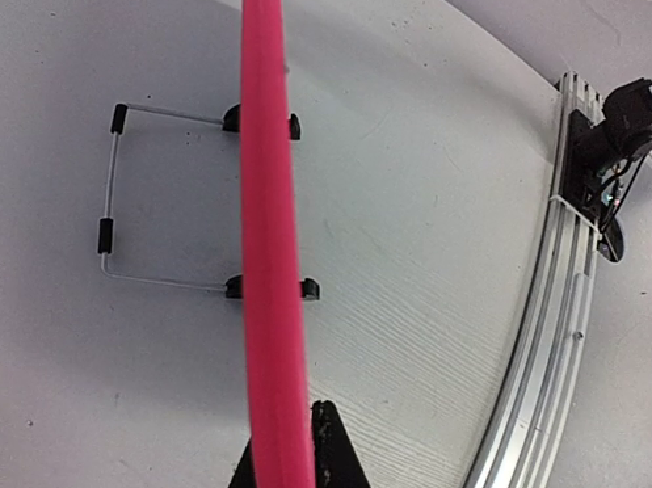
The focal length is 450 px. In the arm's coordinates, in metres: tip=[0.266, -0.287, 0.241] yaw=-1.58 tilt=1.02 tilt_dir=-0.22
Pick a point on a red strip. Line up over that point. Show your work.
Red strip: pixel (281, 437)
Going straight down, the gripper lands at: (199, 421)
Offset right in the picture ≈ -0.016 m, ignoring height (the point only appears right of the landing spot because of the viewpoint)
Offset up in the picture ≈ -0.004 m
Picture right, in the arm's axes = (cos(yaw), sin(yaw)) = (cos(-1.58), sin(-1.58)) = (-0.009, -1.000)
Picture up, in the arm's axes = (-sin(yaw), cos(yaw)) = (1.000, -0.009)
Move = offset right × picture right + offset up × picture up = -0.016 × (-0.009, -1.000) + (-0.004) × (1.000, -0.009) = (-0.004, 0.016) m
Goal = tip + move = (0.266, -0.287) + (-0.004, 0.016) = (0.262, -0.271) m
Distance to move = √((-0.004)² + 0.016²) = 0.016 m
Lined up before moving (within 0.02 m)? 0.016 < 0.02, so yes
